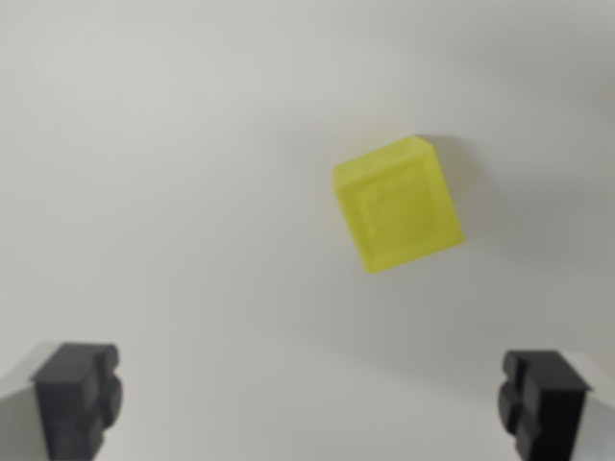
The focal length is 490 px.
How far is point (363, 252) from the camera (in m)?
0.26
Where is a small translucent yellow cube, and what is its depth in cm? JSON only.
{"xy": [391, 192], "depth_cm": 25.4}
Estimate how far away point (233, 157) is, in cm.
30.0
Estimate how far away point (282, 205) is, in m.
0.31
